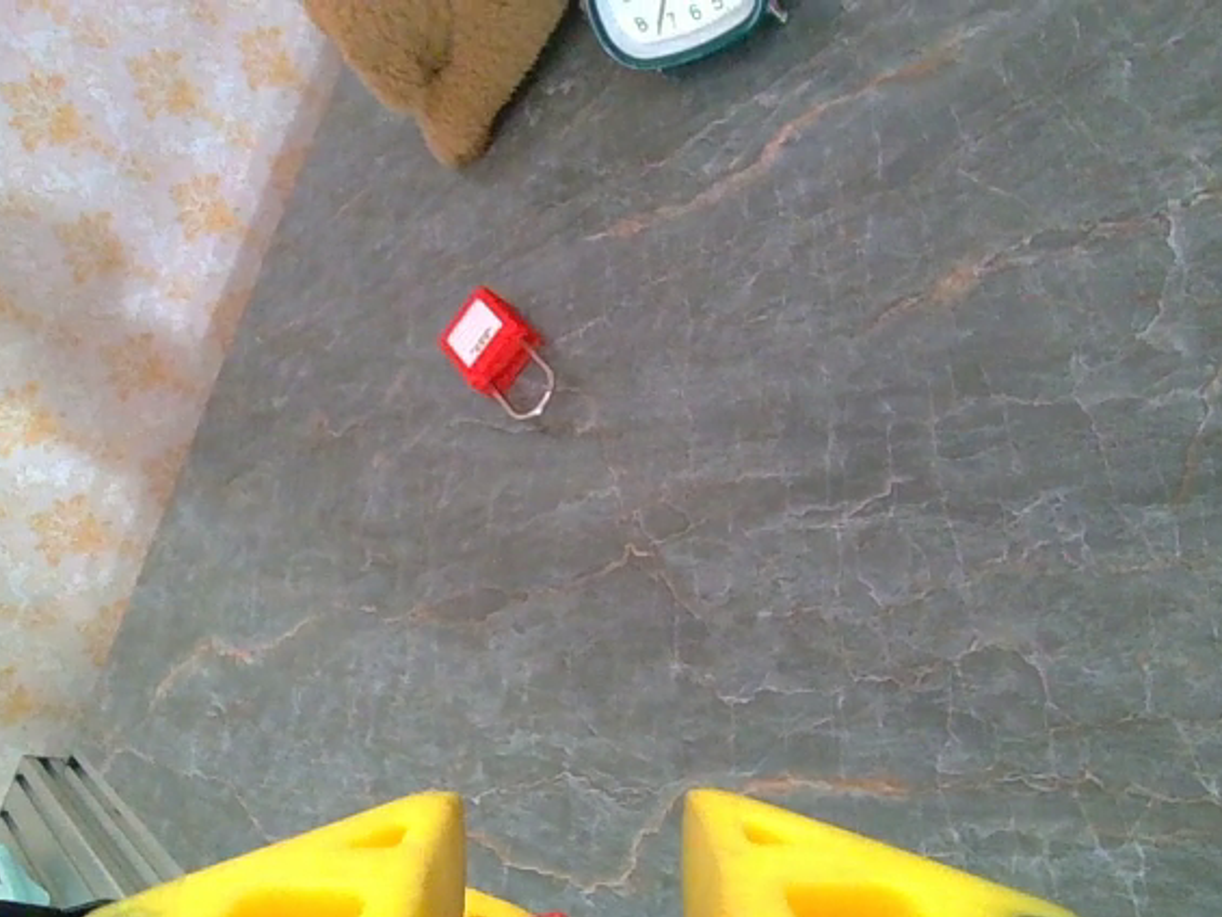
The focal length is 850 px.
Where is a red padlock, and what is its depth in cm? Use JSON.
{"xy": [487, 340], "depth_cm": 40.8}
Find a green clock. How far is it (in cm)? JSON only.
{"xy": [645, 33], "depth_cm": 38.7}
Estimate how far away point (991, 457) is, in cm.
26.0
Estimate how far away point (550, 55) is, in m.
0.487
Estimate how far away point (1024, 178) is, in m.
0.280
